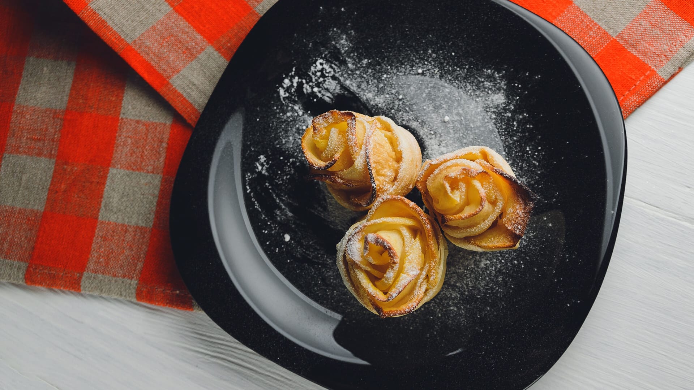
Question: Depth reading at the apple rose pastry near (393, 258), in mm?
Answer: Approximately 274 millimeters

Question: For a two-finger grasp, how wide is the apple rose pastry near (393, 258), in mm?
Answer: Approximately 59 millimeters

